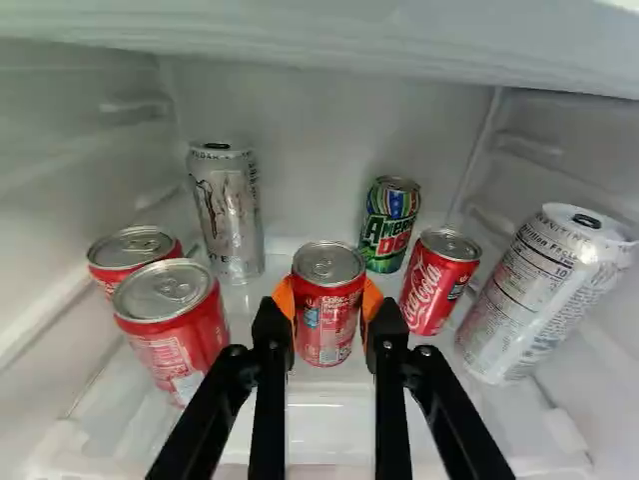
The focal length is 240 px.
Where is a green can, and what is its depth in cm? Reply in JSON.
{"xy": [387, 228], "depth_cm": 28.2}
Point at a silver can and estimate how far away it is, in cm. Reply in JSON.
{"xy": [231, 214], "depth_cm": 23.6}
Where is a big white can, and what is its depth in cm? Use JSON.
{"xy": [535, 291], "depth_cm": 16.1}
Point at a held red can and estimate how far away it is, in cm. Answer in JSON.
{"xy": [327, 315], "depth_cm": 15.4}
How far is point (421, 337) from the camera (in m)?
0.257
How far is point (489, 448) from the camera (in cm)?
8.1
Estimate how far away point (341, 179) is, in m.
0.313
